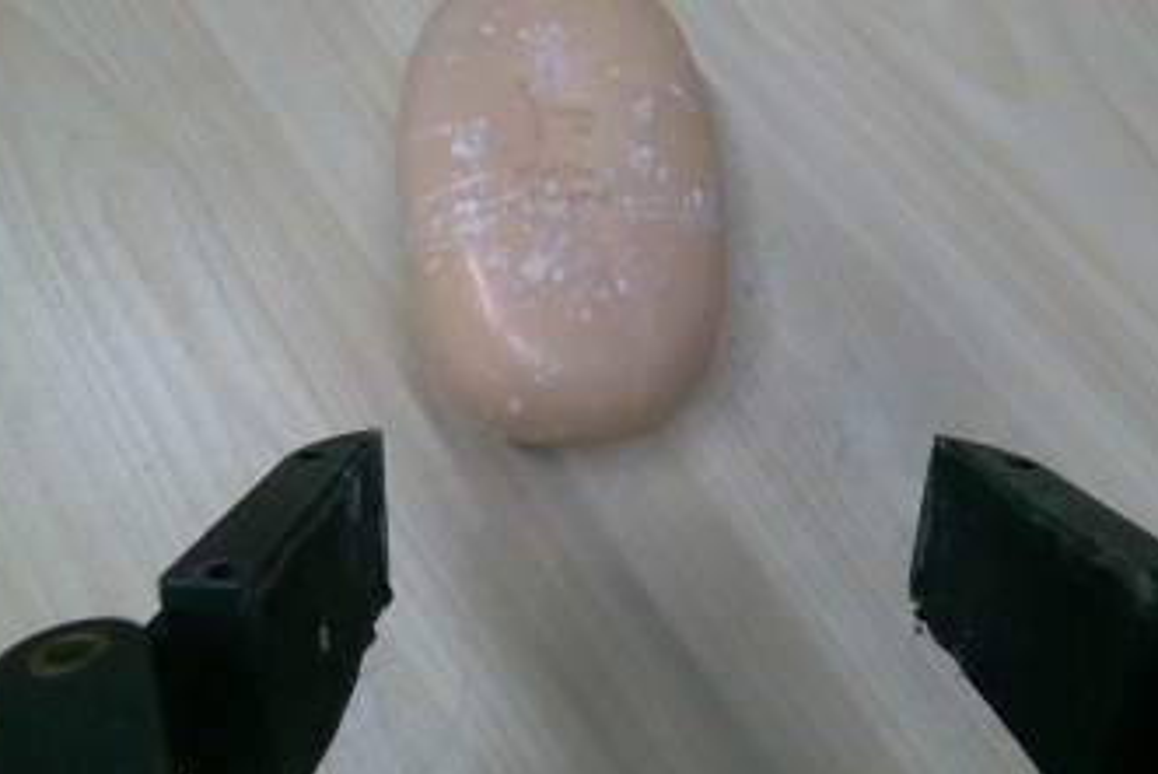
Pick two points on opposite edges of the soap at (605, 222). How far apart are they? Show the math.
Real span: about 5.6 cm
Edges: (404, 222), (722, 222)
Span in pixels = 722 - 404 = 318 px
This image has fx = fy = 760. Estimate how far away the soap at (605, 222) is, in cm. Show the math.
Depth = focal length * real span / span in pixels = 760 * 5.6 / 318 = 13.4 cm
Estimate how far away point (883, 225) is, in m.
0.15
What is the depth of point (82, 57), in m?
0.16
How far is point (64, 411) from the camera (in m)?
0.15
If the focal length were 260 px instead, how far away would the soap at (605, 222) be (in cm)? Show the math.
Depth = focal length * real span / span in pixels = 260 * 5.6 / 318 = 4.6 cm
